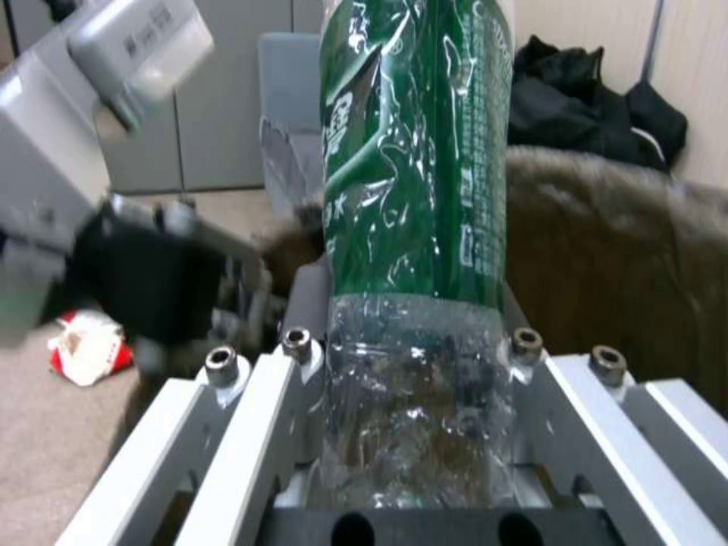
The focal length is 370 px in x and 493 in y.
Please tell me the depth of the surface at (107, 367) as seen from the camera. Give it in inches. Just the number. 28
How far into the scene is the surface at (707, 115), counting from the camera (inches)? Just the number. 30
Let me know the depth of the surface at (559, 80). Give it in inches. Just the number. 35
nearer the camera? the surface at (589, 105) or the surface at (235, 130) surface at (589, 105)
Can you tell if the surface at (208, 185) is more than 100 in away from the camera? no
